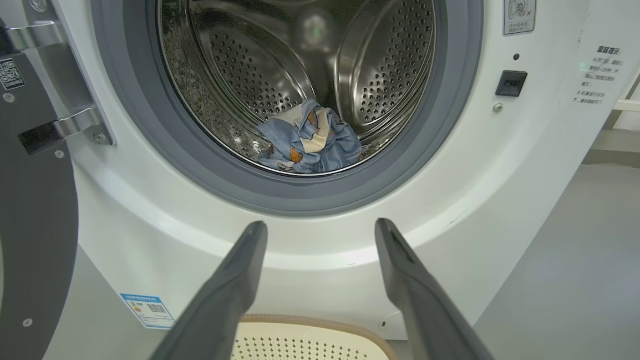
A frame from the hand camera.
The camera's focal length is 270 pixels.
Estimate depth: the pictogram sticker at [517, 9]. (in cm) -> 20.2 centimeters
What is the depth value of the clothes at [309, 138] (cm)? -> 40.0 centimeters
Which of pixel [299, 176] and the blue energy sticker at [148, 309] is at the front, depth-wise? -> pixel [299, 176]
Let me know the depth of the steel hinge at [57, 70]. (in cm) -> 23.2 centimeters
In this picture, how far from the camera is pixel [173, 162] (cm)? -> 29.7 centimeters
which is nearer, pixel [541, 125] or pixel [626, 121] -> pixel [541, 125]
